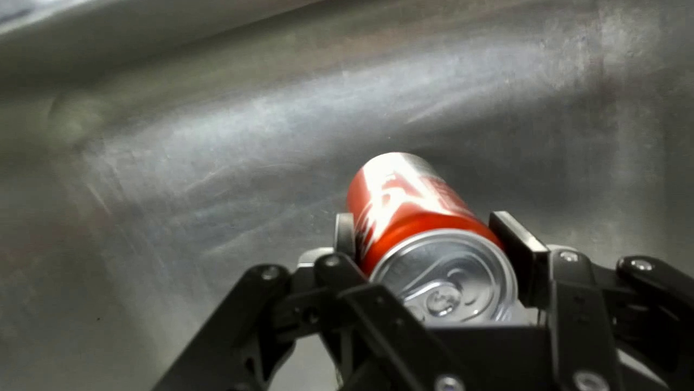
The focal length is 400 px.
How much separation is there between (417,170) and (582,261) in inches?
3.14

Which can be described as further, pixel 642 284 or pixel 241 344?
pixel 642 284

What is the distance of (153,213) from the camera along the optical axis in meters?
0.269

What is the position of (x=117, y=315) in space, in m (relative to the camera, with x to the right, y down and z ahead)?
(-0.156, 0.081, 0.269)

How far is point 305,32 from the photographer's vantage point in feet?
0.735

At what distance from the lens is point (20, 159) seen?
0.216 meters

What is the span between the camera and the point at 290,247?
274 mm

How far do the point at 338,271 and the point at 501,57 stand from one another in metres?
0.164

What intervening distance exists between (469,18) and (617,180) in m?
0.126

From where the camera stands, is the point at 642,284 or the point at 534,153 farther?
the point at 534,153

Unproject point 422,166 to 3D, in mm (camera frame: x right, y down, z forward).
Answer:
(36, -14, 195)

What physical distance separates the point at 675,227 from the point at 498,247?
0.559 feet

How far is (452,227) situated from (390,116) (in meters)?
0.118

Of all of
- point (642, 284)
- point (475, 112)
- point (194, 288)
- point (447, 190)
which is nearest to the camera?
point (642, 284)

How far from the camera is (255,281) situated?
0.370 feet

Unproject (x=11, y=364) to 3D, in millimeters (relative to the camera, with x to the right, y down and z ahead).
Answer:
(-172, 86, 203)

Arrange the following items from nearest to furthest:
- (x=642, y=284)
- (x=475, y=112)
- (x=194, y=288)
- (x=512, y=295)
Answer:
(x=642, y=284) → (x=512, y=295) → (x=475, y=112) → (x=194, y=288)

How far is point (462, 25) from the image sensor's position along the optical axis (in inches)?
8.47

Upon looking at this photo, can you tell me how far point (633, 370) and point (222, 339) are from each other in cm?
9.1

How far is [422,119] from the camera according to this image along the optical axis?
233mm

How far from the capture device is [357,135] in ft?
0.791

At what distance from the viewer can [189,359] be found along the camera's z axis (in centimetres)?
8.6

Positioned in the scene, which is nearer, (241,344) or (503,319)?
(241,344)
